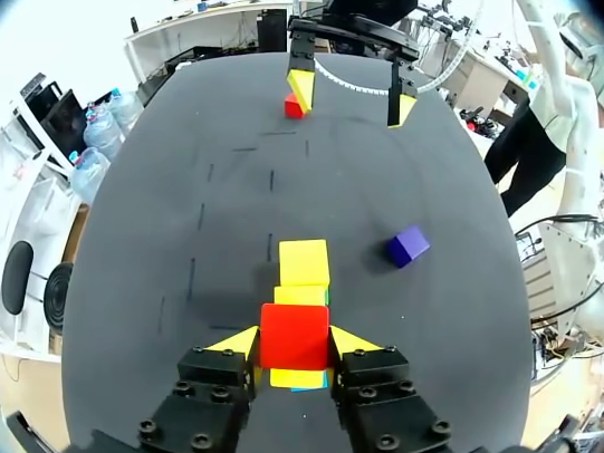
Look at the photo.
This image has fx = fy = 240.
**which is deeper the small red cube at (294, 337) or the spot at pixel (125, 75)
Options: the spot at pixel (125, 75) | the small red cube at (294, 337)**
the spot at pixel (125, 75)

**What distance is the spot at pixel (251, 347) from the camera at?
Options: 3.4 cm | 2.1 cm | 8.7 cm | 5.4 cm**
8.7 cm

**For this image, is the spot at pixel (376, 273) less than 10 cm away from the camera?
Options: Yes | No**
No

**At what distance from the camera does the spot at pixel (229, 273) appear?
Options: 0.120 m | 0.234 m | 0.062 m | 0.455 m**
0.234 m

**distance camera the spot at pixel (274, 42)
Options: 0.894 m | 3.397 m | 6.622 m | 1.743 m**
1.743 m

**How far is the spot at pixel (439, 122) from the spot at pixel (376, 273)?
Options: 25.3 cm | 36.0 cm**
36.0 cm

